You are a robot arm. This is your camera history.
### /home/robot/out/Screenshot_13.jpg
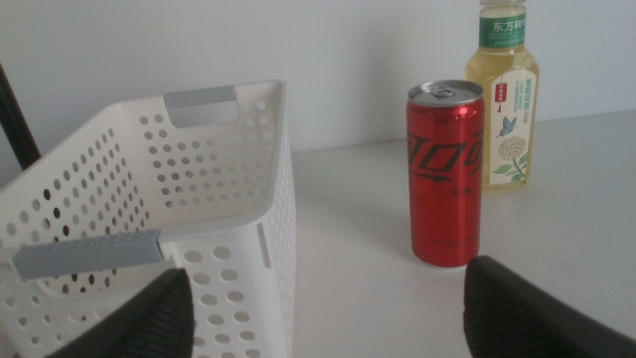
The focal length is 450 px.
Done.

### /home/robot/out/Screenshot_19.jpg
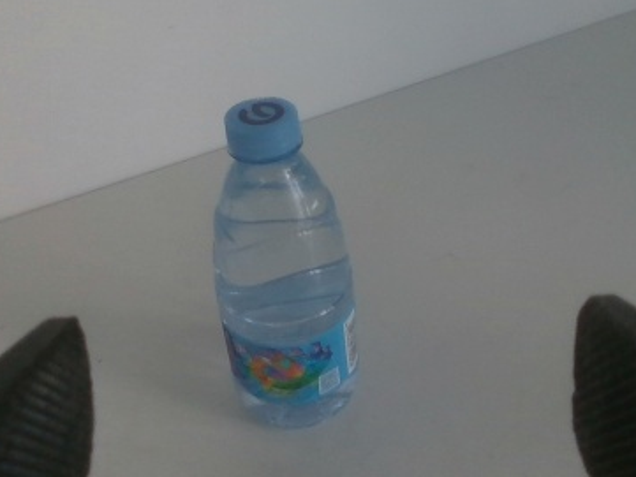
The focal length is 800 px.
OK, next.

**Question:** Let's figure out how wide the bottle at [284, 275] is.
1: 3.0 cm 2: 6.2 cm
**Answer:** 2

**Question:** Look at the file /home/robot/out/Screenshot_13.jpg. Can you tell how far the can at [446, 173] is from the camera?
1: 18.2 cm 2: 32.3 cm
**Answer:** 2

